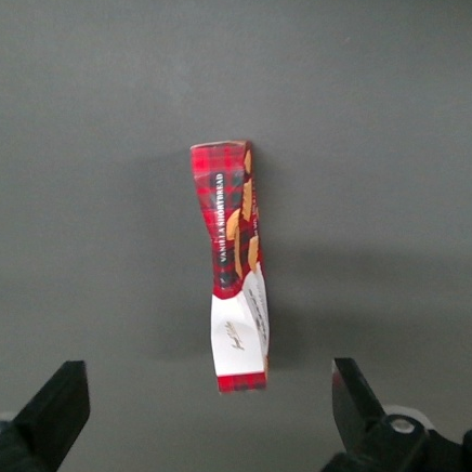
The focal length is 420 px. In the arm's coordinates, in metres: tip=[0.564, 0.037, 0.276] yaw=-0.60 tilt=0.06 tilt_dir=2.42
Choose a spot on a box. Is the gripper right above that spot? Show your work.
Box: pixel (235, 265)
Where the gripper would land: (234, 257)
Error right in the picture ≈ 0.001 m
Error up in the picture ≈ -0.008 m
Picture right, in the arm's axes = (cos(yaw), sin(yaw)) = (cos(-0.60), sin(-0.60)) = (0.825, -0.565)
Picture up, in the arm's axes = (-sin(yaw), cos(yaw)) = (0.565, 0.825)
Move = error right × picture right + error up × picture up = 0.001 × (0.825, -0.565) + (-0.008) × (0.565, 0.825) = (-0.004, -0.007) m
Target = tip + move = (0.564, 0.037) + (-0.004, -0.007) = (0.560, 0.030) m
Length of the move = √((-0.004)² + (-0.007)²) = 0.008 m
Lined up (within 0.02 m)? 0.008 < 0.02, so yes
